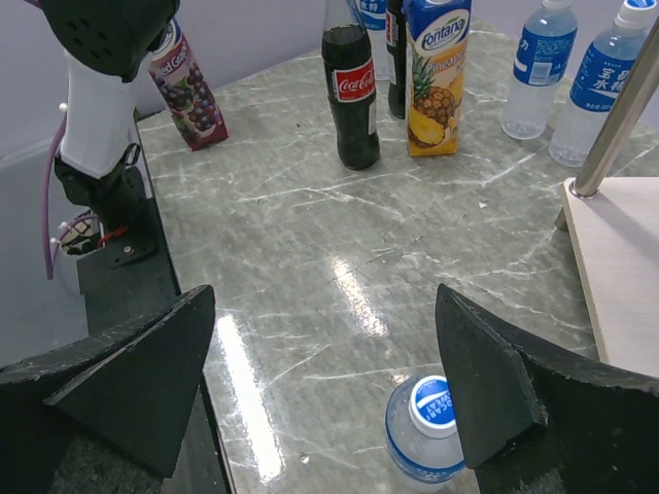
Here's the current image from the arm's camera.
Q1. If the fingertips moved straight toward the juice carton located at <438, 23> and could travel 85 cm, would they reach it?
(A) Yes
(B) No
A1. (A)

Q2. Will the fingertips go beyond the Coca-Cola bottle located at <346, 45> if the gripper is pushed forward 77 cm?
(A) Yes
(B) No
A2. (A)

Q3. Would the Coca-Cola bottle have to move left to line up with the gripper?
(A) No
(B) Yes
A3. (B)

